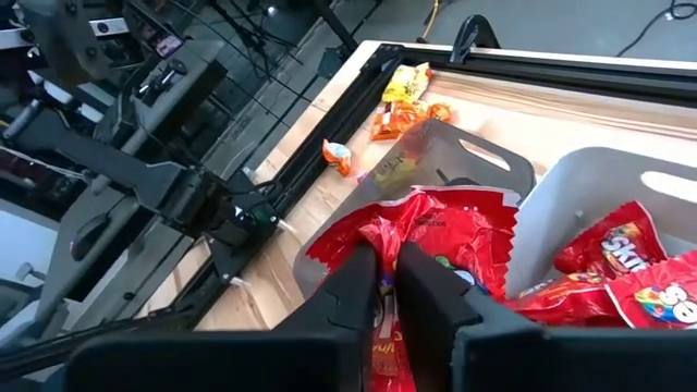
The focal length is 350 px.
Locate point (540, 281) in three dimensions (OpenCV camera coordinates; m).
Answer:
(0.140, 0.064, 0.266)

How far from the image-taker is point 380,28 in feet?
8.75

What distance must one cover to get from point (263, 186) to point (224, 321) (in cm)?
21.7

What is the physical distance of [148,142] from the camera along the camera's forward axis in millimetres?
821

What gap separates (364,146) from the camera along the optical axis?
1.671ft

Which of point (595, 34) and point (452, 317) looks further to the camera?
point (595, 34)

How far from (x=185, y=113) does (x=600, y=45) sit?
5.106ft

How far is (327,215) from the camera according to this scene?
481mm

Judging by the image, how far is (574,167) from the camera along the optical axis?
233 mm

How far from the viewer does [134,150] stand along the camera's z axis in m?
0.81

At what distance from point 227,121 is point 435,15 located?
7.222ft

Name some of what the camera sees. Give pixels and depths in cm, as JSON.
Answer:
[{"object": "red candy packet", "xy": [441, 233], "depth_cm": 12.9}]

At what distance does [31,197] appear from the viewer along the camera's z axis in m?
2.79

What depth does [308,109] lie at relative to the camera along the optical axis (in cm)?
68.5

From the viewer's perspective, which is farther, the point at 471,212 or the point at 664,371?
the point at 471,212

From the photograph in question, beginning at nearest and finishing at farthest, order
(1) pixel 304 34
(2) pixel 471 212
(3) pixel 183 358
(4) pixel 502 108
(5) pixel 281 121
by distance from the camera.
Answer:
(3) pixel 183 358
(2) pixel 471 212
(4) pixel 502 108
(5) pixel 281 121
(1) pixel 304 34

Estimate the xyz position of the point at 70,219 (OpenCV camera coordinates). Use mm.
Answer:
(-922, 74, 1135)

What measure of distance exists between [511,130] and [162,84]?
0.84 metres
